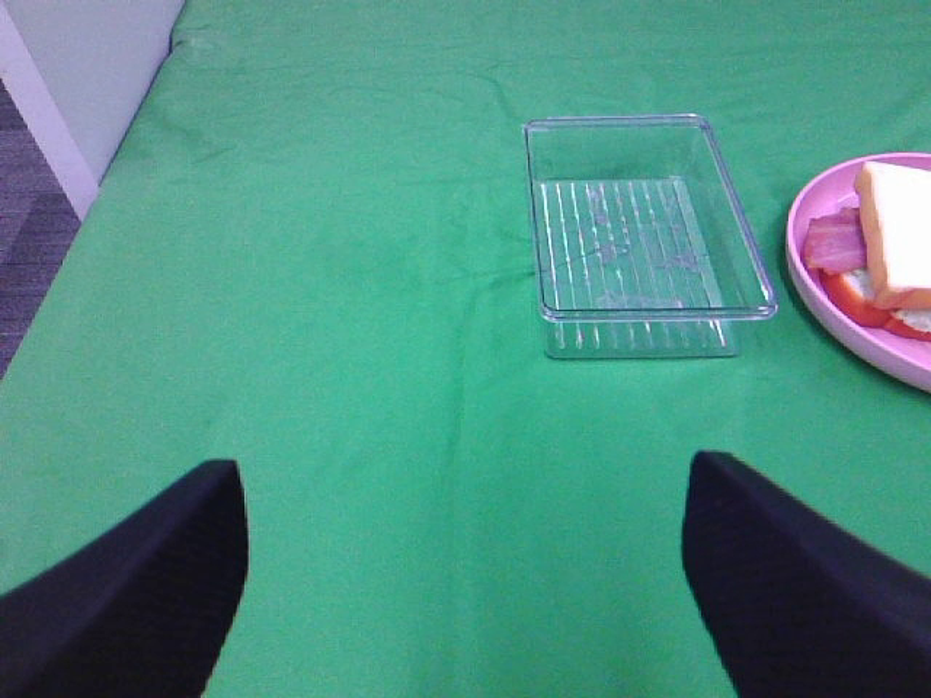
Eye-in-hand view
Would you be wrong to say the tray at column 640, row 233 is in neither the centre nor the left of the picture? -> no
Would swinging the camera left bring the sandwich at column 895, row 247 closer to the middle of the image? -> no
